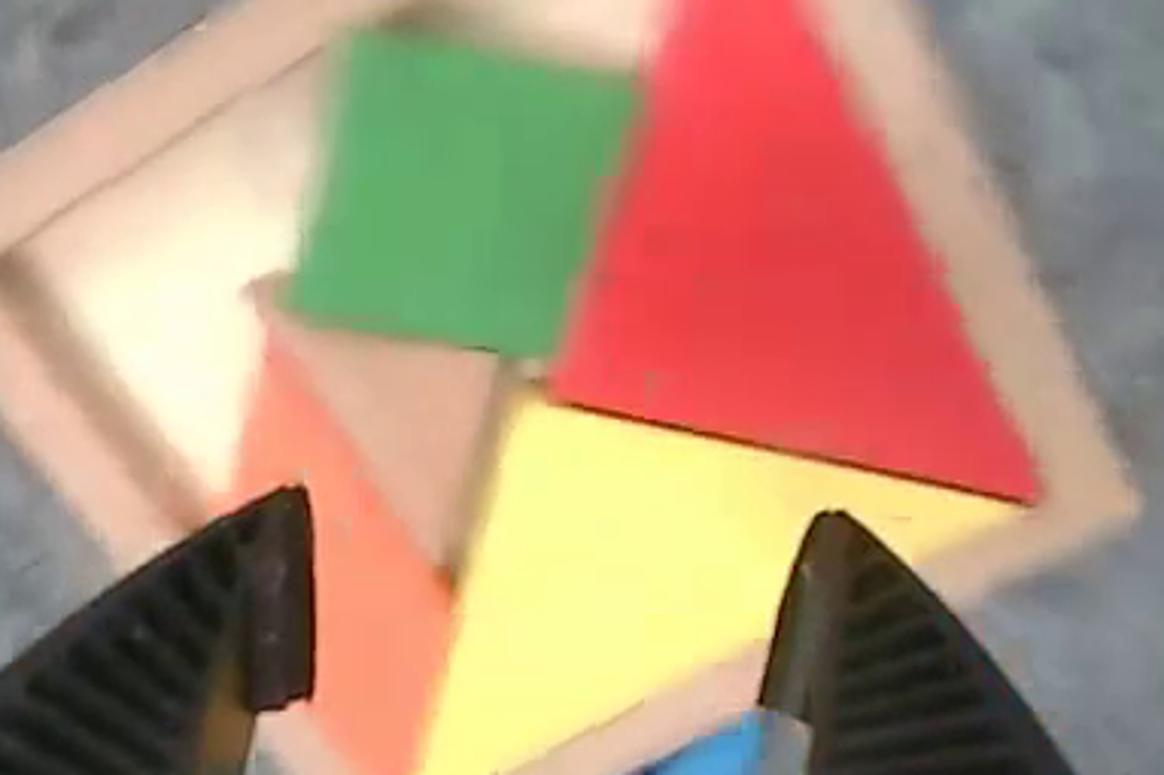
If this photo were flipped top-to-bottom, would the green square located at (472, 156) appear to the left or right of the red triangle located at (761, 305)?
Answer: Left.
Suppose the right side of the image were blacked out. Would the red triangle located at (761, 305) be hidden?
Answer: Yes.
To crop the green square located at (472, 156) out of the photo while keeping the red triangle located at (761, 305), which edge should you trim from: bottom or top?
Answer: Top.
